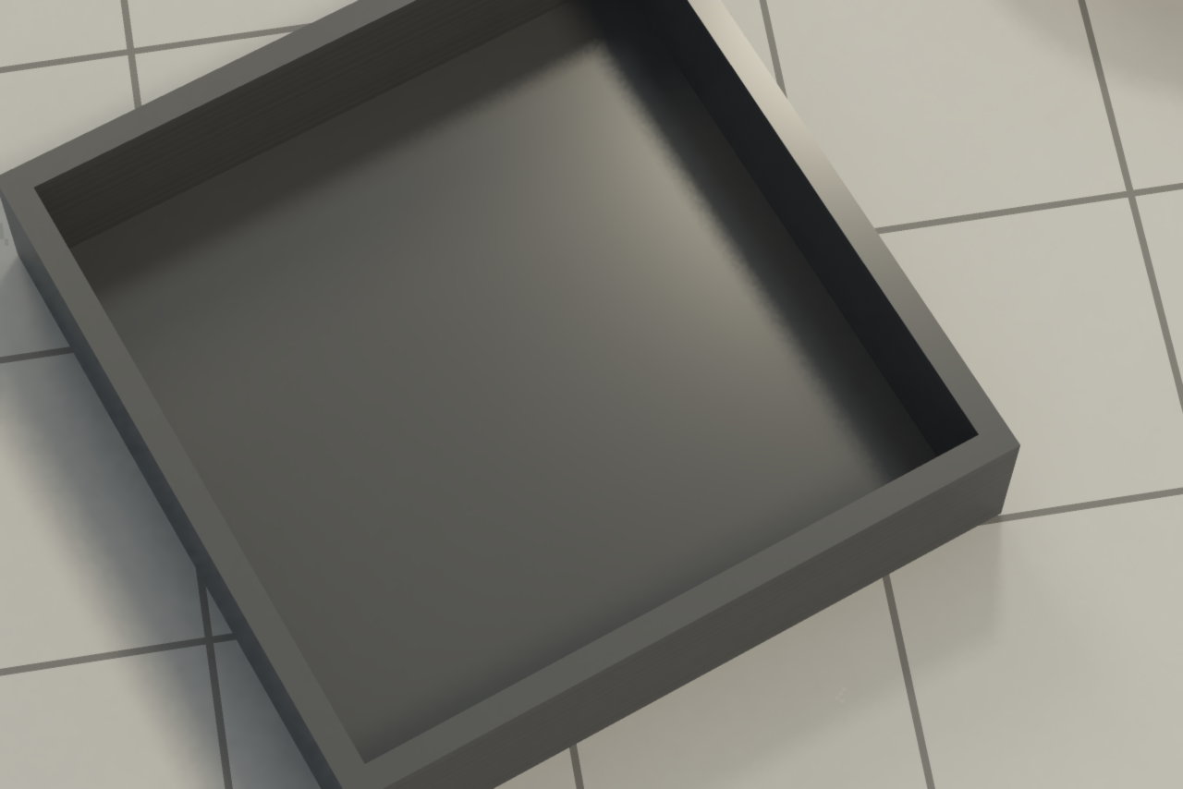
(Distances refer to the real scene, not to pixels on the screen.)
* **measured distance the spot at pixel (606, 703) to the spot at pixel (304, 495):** 0.064 m
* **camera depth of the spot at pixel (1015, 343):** 0.626 m
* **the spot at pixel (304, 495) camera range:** 0.610 m
